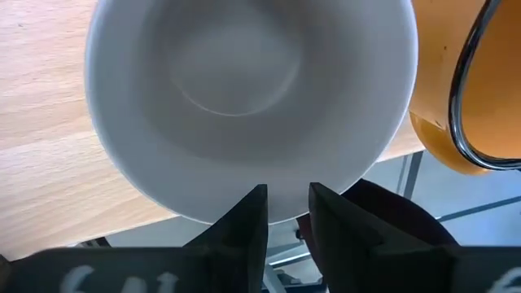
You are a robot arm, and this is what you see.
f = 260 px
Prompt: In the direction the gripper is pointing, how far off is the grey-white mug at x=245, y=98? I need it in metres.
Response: 0.062 metres

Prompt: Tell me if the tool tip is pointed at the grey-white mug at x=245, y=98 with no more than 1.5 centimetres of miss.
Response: no

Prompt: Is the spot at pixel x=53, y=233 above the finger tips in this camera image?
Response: no

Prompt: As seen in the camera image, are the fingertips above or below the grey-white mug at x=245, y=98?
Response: below

